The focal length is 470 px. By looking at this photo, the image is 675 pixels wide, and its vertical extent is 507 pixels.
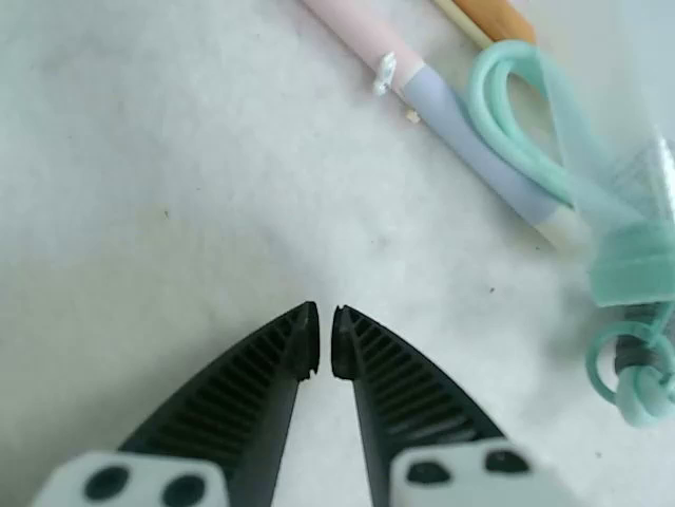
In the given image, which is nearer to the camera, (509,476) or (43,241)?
(509,476)

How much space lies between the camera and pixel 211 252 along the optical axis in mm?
141

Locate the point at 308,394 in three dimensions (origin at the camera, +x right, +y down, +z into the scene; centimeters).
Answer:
(-1.2, 4.1, 14.0)

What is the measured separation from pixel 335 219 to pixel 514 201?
0.05 m

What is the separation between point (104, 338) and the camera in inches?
5.36

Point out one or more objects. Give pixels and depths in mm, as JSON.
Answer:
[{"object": "pink-and-lavender pen", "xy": [464, 127], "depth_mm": 141}]

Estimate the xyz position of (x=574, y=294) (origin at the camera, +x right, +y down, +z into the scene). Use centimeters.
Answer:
(7.1, 1.3, 15.0)

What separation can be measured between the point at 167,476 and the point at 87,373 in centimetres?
7.9

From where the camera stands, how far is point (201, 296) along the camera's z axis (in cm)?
14.0

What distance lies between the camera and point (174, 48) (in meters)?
0.15

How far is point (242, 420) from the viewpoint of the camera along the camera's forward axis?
0.09 metres

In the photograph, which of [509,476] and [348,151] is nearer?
[509,476]

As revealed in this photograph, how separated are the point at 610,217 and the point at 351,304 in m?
0.08

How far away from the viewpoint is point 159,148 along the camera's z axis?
5.61 inches

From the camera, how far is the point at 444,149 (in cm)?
15.0

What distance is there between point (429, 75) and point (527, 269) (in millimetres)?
66

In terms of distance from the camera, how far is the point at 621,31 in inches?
6.30

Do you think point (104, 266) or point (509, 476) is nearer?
point (509, 476)
